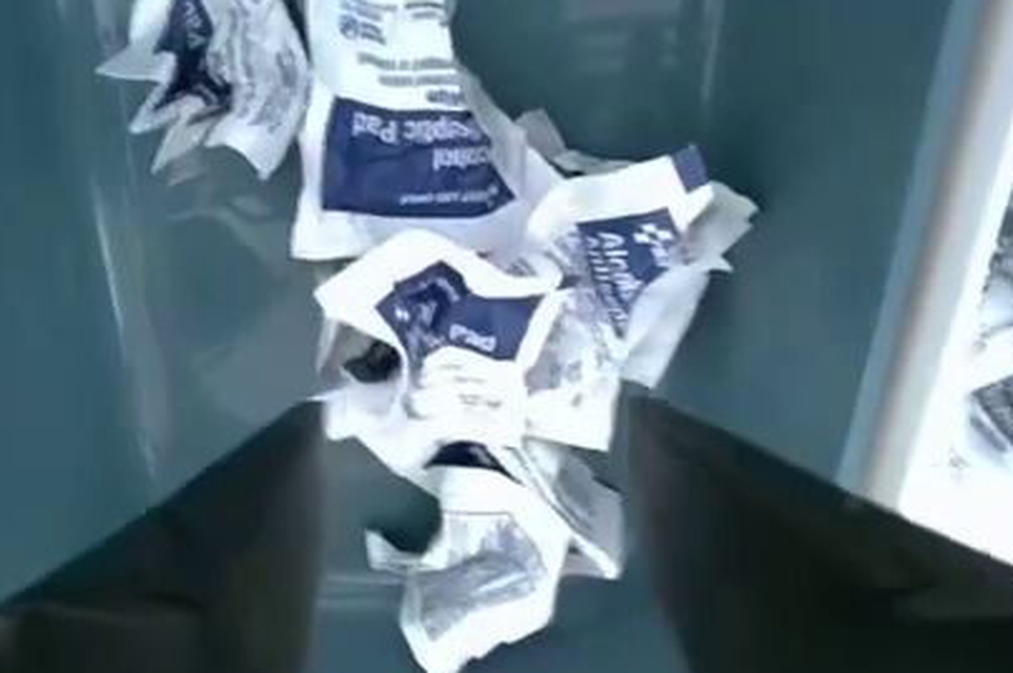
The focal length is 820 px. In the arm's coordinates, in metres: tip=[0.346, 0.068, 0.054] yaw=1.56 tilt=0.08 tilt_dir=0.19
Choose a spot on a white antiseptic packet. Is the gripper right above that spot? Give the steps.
White antiseptic packet: at (463, 315)
Where the gripper would land: (455, 345)
Gap right in the image ≈ 0.001 m
Gap up in the image ≈ 0.005 m
Image right, in the arm's axes = (cos(yaw), sin(yaw)) = (cos(1.56), sin(1.56)) = (0.011, 1.000)
Image up, in the arm's axes = (-sin(yaw), cos(yaw)) = (-1.000, 0.011)
Move = gap right × image right + gap up × image up = 0.001 × (0.011, 1.000) + 0.005 × (-1.000, 0.011) = (-0.005, 0.001) m
Goal = tip + move = (0.346, 0.068) + (-0.005, 0.001) = (0.341, 0.069) m
Distance to move = √((-0.005)² + 0.001²) = 0.005 m
Lined up (within 0.02 m)? 0.005 < 0.02, so yes
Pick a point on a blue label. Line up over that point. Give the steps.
Blue label: at (405, 154)
Where the gripper would land: (455, 345)
Gap right in the image ≈ -0.007 m
Gap up in the image ≈ 0.029 m
Image right, in the arm's axes = (cos(yaw), sin(yaw)) = (cos(1.56), sin(1.56)) = (0.011, 1.000)
Image up, in the arm's axes = (-sin(yaw), cos(yaw)) = (-1.000, 0.011)
Move = gap right × image right + gap up × image up = -0.007 × (0.011, 1.000) + 0.029 × (-1.000, 0.011) = (-0.029, -0.007) m
Goal = tip + move = (0.346, 0.068) + (-0.029, -0.007) = (0.317, 0.061) m
Distance to move = √((-0.029)² + (-0.007)²) = 0.030 m
Already lined up (within 0.02 m)? 0.030 ≥ 0.02, so no
